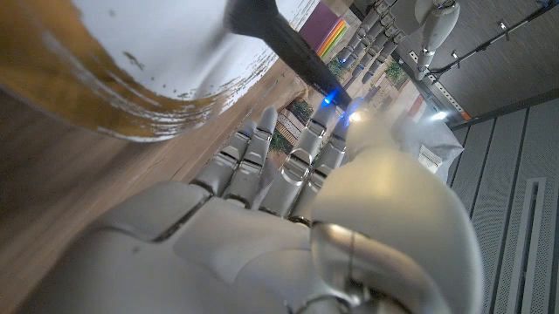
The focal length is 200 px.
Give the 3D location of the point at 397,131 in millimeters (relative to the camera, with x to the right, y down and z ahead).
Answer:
(522, -137, 888)

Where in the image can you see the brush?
(278, 37)

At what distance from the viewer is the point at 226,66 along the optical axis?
14.7cm

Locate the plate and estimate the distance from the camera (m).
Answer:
(148, 52), 0.078 m

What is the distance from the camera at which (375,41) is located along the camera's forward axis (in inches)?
15.29

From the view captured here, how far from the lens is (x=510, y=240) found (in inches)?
48.10

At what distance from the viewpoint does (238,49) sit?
146mm

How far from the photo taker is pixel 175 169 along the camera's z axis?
22.8 cm

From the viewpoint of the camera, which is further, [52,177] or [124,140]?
[124,140]

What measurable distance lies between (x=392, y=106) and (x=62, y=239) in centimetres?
105.8

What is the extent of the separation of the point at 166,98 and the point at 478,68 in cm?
242.1

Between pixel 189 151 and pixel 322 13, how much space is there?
0.249 metres

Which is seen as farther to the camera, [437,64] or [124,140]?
[437,64]

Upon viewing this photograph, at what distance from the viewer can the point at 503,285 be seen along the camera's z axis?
3.688 ft

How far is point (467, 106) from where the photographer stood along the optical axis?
191.2 cm

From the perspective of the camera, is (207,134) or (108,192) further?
(207,134)

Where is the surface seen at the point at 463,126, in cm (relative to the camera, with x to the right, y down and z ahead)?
(189.7, -36.0, 205.4)

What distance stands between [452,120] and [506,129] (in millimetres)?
435

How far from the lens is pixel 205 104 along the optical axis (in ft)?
0.483
